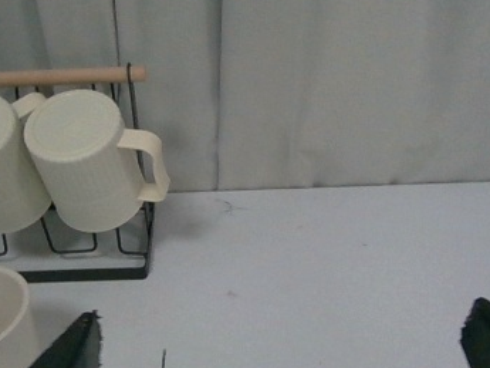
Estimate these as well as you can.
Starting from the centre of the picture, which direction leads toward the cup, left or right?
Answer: Left
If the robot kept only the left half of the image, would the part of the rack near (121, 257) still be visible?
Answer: Yes
